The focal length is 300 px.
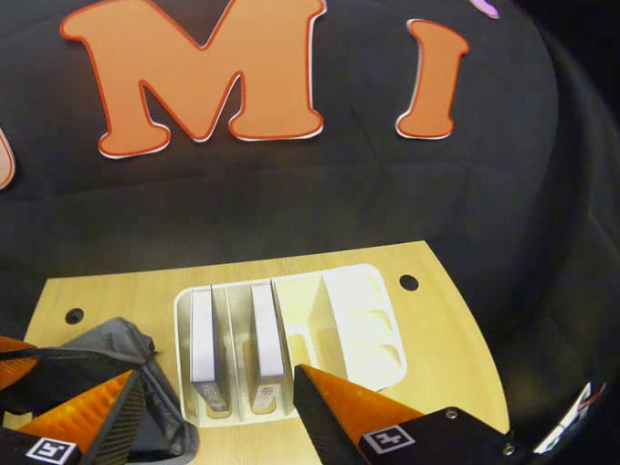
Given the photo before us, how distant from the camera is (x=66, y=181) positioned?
36.0 centimetres

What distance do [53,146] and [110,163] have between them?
0.104m

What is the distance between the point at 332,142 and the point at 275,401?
1.719 feet

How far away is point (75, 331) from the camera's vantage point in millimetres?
470

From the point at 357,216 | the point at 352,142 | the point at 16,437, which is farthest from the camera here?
the point at 357,216

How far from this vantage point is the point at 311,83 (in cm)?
38.2

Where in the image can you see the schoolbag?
(131, 364)

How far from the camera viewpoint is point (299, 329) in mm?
576

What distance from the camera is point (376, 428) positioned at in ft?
0.273

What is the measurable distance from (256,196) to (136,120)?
27.0cm

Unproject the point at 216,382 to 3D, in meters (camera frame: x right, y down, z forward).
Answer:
(-0.096, 0.199, 0.287)

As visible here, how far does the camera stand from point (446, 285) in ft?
2.343

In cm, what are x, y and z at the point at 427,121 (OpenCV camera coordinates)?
(24.7, -23.6, 49.3)

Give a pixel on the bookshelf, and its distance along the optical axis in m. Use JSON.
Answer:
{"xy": [361, 327], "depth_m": 0.444}

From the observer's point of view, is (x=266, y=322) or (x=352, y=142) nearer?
(x=266, y=322)

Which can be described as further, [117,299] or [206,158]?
[117,299]

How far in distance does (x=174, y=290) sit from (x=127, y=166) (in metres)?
0.365

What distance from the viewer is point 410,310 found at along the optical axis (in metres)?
0.647

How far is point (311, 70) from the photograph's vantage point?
0.364 metres
